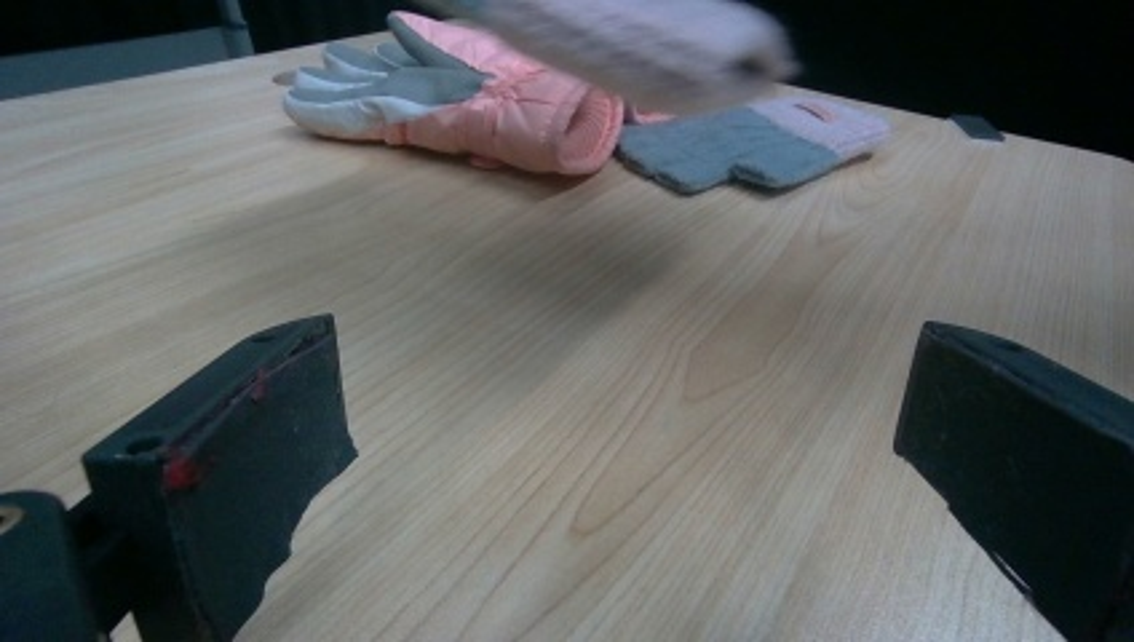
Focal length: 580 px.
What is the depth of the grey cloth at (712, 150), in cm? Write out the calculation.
Actual size ≈ 11.4 cm
Edges: (619, 156), (819, 144)
Size in the image = sqrt((819 - 619)^2 + (156 - 144)^2) = 200 px
Distance from the camera = focal length * actual size / size in the image = 580 * 11.4 / 200 = 33.1 cm
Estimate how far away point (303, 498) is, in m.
0.077
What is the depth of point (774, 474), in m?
0.157
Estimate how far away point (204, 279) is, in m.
0.221
